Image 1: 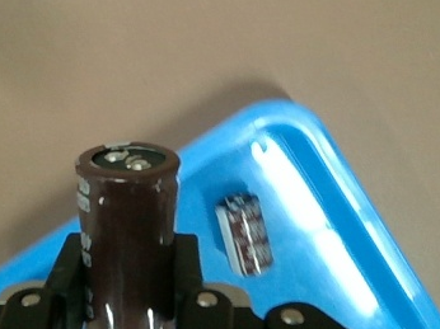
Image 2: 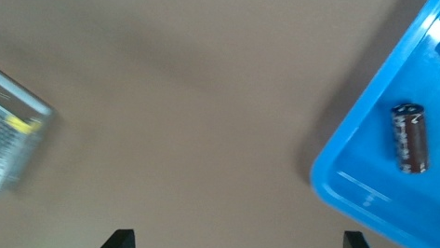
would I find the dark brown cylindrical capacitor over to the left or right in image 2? Right.
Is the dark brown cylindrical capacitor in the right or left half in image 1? Left.
